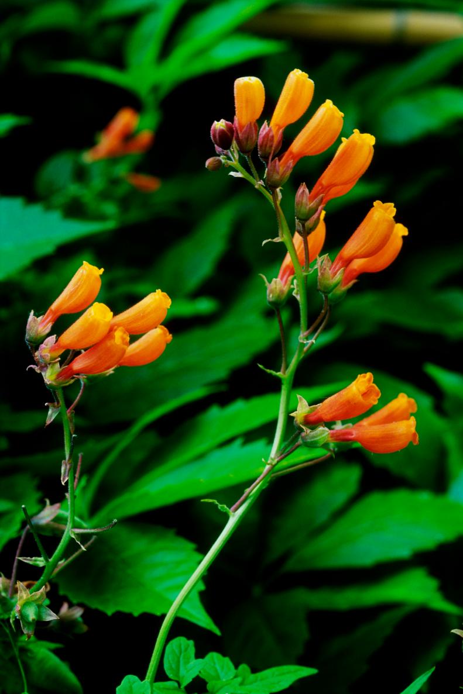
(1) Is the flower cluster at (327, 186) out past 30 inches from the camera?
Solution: Nope
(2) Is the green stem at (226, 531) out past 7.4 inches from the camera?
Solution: Yep
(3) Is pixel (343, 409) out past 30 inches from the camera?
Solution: Nope
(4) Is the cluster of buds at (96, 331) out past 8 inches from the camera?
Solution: Yep
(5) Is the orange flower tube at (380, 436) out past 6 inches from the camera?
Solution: Yep
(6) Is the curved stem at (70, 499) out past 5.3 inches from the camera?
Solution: Yep
